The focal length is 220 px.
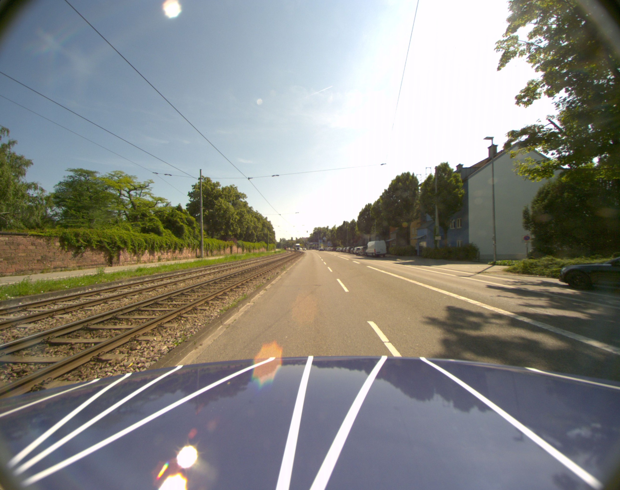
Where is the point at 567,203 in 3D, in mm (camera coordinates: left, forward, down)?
(-15561, 13194, -2680)

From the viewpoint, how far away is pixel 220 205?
142 feet

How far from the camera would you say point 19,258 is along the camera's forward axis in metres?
10.7

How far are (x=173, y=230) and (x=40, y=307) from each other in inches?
798

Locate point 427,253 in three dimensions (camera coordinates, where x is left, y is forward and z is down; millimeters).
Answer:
(-14070, 26288, 712)

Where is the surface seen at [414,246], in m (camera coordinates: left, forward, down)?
(-18.43, 38.95, -0.22)

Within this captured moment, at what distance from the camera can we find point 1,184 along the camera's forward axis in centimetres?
1973

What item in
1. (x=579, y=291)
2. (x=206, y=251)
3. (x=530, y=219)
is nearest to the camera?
(x=579, y=291)

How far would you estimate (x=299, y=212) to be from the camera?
87.2 ft

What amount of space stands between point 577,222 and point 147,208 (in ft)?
152

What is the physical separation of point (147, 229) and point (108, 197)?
1982cm

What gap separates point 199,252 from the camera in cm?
2869

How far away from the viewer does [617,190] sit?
12262 millimetres

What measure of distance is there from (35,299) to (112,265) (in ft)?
33.6

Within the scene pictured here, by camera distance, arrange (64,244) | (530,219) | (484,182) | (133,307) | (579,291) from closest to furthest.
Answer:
(133,307), (579,291), (64,244), (530,219), (484,182)

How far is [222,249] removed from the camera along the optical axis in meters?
36.8

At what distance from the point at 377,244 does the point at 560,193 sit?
68.9 ft

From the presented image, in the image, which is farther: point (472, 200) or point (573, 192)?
point (472, 200)

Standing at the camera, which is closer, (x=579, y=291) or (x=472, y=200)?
(x=579, y=291)

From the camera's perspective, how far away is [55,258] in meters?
12.2

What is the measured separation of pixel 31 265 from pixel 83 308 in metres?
8.83

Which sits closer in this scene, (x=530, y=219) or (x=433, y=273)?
(x=433, y=273)

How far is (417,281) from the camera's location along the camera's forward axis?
33.0 feet
